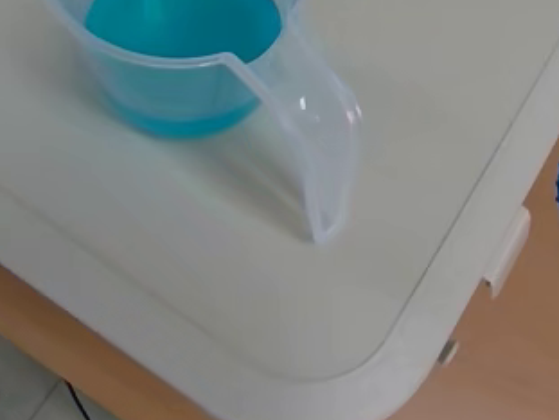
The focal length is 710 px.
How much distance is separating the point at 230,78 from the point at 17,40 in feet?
0.398

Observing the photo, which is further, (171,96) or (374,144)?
(374,144)

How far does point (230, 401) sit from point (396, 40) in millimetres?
173

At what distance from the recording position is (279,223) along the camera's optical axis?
0.290m

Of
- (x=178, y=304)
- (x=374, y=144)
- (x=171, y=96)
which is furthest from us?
(x=374, y=144)

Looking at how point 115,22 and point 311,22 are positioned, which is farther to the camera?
point 311,22

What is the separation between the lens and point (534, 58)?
0.323 meters

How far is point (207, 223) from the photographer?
288 millimetres

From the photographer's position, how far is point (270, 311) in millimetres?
280

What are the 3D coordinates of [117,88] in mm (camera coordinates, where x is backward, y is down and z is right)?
(-254, -44, -58)

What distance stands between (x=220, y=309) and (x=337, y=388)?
5.4 cm

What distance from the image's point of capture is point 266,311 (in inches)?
11.01

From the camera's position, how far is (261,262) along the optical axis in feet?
0.935

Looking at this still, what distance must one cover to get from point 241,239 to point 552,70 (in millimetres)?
168

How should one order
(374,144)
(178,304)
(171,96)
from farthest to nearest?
1. (374,144)
2. (178,304)
3. (171,96)

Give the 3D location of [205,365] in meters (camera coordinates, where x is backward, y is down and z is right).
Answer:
(-0.272, 0.058, -0.027)

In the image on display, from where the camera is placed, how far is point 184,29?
0.966 ft

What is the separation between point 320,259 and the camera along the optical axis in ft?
0.942

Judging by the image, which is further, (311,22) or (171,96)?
(311,22)

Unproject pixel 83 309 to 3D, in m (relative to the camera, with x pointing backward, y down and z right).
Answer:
(-0.274, 0.037, -0.073)

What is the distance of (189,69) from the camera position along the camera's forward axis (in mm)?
223

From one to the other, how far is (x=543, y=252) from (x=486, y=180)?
0.816ft
